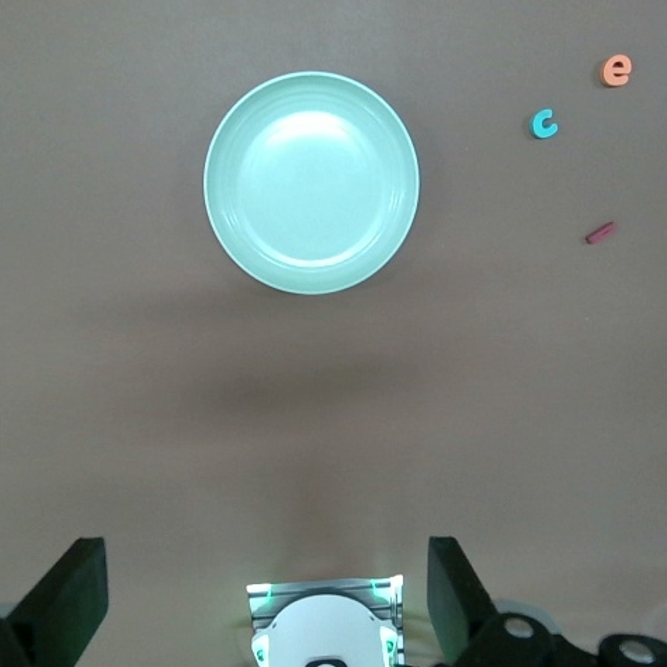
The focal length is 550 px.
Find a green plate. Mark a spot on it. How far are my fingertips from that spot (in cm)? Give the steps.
Where the fingertips would meet: at (269, 548), depth ≈ 16.4 cm
Green plate: at (313, 181), depth ≈ 51.5 cm
Ahead = object depth - fingertip depth = 51.5 - 16.4 = 35.1 cm
Right of the fingertips ≈ 2.0 cm
Down from the fingertips ≈ -21.5 cm
Straight-line distance = sqrt(ahead^2 + right^2 + down^2) = sqrt(35.1^2 + 2.0^2 + (-21.5)^2) = 41.2 cm
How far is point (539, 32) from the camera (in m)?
0.484
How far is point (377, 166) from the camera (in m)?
0.510
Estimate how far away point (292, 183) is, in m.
0.515
